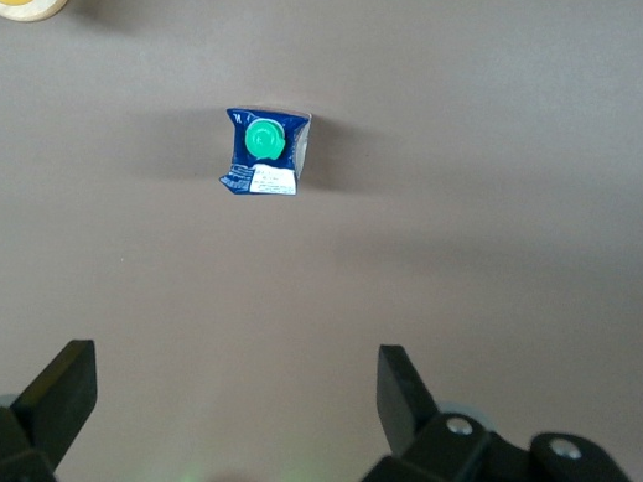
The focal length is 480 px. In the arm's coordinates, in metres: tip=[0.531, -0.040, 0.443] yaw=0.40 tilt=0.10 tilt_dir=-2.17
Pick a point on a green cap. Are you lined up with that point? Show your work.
Green cap: pixel (265, 135)
Where the gripper would land: (289, 189)
Gap right in the image ≈ -0.010 m
Gap up in the image ≈ 0.074 m
Image right, in the arm's axes = (cos(yaw), sin(yaw)) = (cos(0.40), sin(0.40)) = (0.921, 0.389)
Image up, in the arm's axes = (-sin(yaw), cos(yaw)) = (-0.389, 0.921)
Move = gap right · image right + gap up · image up = -0.010 · (0.921, 0.389) + 0.074 · (-0.389, 0.921) = (-0.038, 0.064) m
New position = tip + move = (0.531, -0.040) + (-0.038, 0.064) = (0.493, 0.024) m
Length of the move = √((-0.038)² + 0.064²) = 0.074 m
Lined up (within 0.02 m)? 0.074 ≥ 0.02, so no
